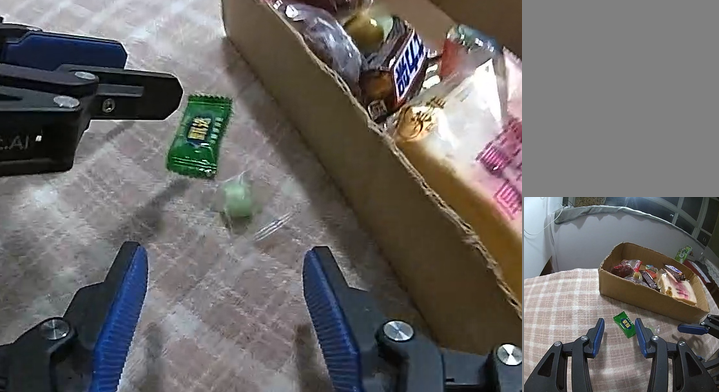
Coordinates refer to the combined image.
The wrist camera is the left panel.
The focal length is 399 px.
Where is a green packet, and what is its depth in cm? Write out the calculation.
Pixel: (200, 135)
Edges: (177, 129), (221, 140)
Span in pixels = sqrt((221 - 177)**2 + (140 - 129)**2) = 45 px
Physical span ~ 2.3 cm
Distance = focal length * physical span / span in pixels = 399 * 2.3 / 45 = 20.4 cm
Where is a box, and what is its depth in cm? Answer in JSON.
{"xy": [412, 197], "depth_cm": 11.5}
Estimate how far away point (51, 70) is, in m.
0.166
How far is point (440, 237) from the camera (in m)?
0.108
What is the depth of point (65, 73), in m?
0.119
